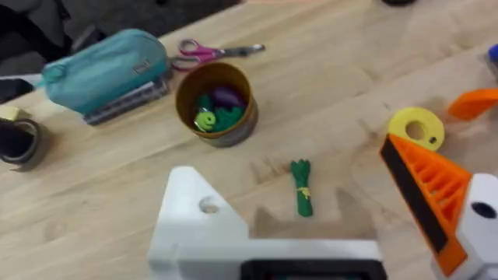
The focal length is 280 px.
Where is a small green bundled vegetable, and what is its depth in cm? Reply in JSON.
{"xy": [301, 166], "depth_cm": 52.9}
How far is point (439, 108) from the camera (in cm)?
54.7
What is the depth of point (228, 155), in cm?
57.4
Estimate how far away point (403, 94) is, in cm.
57.0
